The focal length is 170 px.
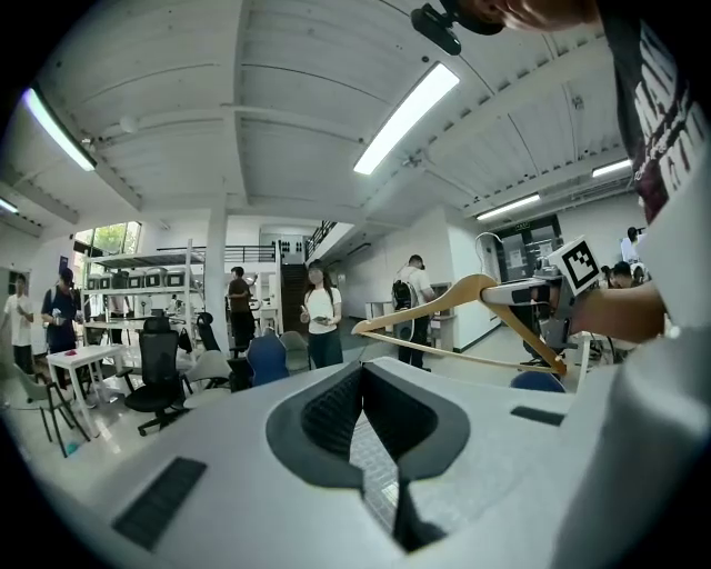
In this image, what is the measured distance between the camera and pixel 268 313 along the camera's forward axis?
12.101ft

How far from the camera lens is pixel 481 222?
3.52 m

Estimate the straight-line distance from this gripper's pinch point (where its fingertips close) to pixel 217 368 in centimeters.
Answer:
184.3

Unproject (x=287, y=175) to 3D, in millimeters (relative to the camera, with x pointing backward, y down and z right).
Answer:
(-1878, -1406, -925)

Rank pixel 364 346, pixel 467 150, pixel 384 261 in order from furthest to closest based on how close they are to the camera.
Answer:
pixel 384 261 > pixel 364 346 > pixel 467 150

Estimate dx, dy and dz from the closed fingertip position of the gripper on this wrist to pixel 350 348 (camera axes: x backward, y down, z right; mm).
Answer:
(-2784, 1136, -143)

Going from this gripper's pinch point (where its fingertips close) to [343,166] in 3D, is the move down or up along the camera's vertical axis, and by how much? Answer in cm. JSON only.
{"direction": "up", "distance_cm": 150.6}

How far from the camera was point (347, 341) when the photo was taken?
323.0cm

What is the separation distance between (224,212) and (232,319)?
1.70m

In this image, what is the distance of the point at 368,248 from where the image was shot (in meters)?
4.77

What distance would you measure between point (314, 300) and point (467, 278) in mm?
1448

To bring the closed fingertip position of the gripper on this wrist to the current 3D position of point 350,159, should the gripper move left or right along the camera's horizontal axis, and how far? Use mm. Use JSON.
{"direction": "left", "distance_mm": 98}

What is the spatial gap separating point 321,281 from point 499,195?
339.4 centimetres

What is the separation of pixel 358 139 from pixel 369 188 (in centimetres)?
93.5

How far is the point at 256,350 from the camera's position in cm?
158.6

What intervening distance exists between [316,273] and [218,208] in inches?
75.61

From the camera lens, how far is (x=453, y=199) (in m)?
2.65

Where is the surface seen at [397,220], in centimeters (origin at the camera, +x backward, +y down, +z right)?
(-332.7, -129.1, 81.5)

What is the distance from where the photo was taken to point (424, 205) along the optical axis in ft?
9.49

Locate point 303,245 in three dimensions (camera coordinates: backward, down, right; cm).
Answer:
(-548.1, -127.6, -184.2)

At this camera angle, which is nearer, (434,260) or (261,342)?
(261,342)

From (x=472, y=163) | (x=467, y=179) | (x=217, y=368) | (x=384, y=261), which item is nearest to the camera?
(x=217, y=368)

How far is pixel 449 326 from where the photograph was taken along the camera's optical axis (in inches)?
105.27

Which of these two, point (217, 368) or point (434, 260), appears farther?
point (434, 260)

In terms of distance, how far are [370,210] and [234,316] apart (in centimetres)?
290.6

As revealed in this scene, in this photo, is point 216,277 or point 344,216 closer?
point 216,277

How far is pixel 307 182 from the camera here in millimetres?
2100
